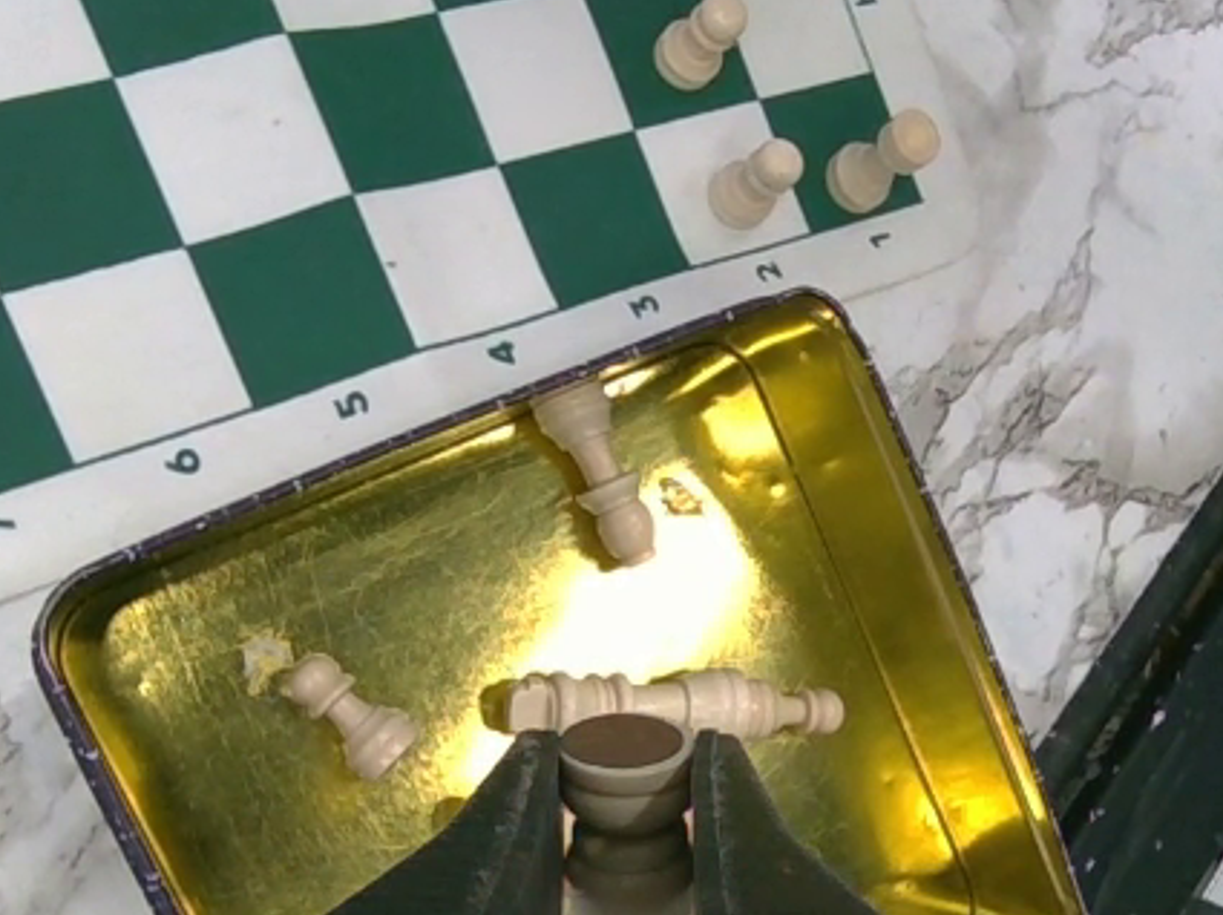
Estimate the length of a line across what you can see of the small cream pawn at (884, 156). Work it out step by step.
Actual span ≈ 3.2 cm
Endpoints: (834, 199), (929, 119)
Apparent span = √((929 - 834)² + (199 - 119)²) = 124 px
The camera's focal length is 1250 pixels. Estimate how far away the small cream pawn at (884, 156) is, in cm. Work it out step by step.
Distance from the camera = focal length · actual span / apparent span = 1250 · 3.2 / 124 = 32.3 cm
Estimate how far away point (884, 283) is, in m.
0.331
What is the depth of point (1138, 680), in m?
0.363
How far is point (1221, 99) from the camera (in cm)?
38.8
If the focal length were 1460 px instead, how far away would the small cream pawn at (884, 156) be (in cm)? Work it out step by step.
Distance from the camera = focal length · actual span / apparent span = 1460 · 3.2 / 124 = 37.7 cm
